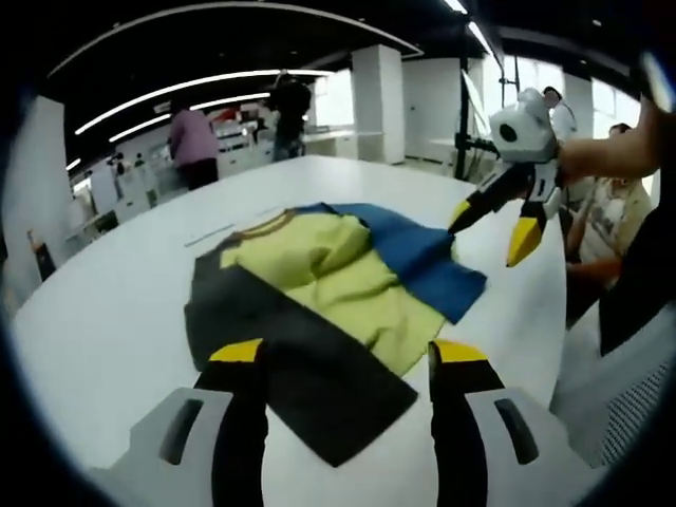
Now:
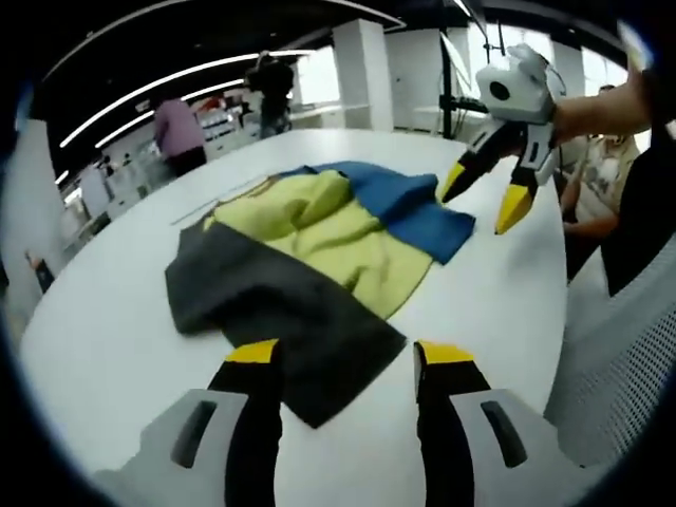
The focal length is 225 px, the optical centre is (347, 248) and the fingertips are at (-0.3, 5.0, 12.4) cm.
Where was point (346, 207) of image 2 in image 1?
[365, 258]
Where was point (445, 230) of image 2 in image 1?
[458, 289]
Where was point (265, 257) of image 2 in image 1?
[285, 308]
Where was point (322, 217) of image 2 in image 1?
[341, 266]
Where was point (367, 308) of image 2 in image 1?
[383, 365]
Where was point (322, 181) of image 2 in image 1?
[344, 228]
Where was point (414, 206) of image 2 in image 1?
[430, 263]
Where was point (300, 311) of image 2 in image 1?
[322, 367]
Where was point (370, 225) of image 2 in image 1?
[388, 281]
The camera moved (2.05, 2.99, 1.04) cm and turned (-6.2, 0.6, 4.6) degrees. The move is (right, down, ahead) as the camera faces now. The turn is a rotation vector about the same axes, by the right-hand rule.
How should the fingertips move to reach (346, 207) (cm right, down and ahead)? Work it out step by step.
In image 1: (365, 258)
Lens distortion: small
With the camera's turn undone = (365, 258) rotated by (6.2, -0.6, -4.6) degrees = (362, 232)
Shift in y = 232 − 207 = 25 px
Pixels from centre = 232 − 248 = -16 px
Depth = (focal length × move down − pixels from centre × move ahead) / shift = (225 × 2.99 − (-16) × 1.04) / 25 = (672.75 − (-16.64)) / 25 = 689.39 / 25 = 27.6 cm
Right of the camera = (x − centre x) × depth / focal length = (346 − 347) × 27.6 / 225 = -0.1 cm
Down from the camera = (y − centre y) × depth / focal length = (207 − 248) × 27.6 / 225 = -5.0 cm
From the fingertips = (right, down, depth) − fingertips = (-0.1, -5.0, 27.6) − (-0.3, 5.0, 12.4) = (0.2, -10.0, 15.2) cm
If I closed now, would that point be between the fingertips? no
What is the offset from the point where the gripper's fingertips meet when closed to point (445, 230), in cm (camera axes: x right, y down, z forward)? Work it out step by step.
In image 1: (458, 289)
Lens distortion: too large to triangulate
Depth by eye ≈ 21.9 cm
Right of the camera ≈ 10.2 cm
Down from the camera ≈ -1.9 cm
From the fingertips = (right, down, depth) − fingertips = (10.2, -1.9, 21.9) − (-0.3, 5.0, 12.4) = (10.5, -6.9, 9.5) cm
If I closed now, would that point be between the fingertips? no
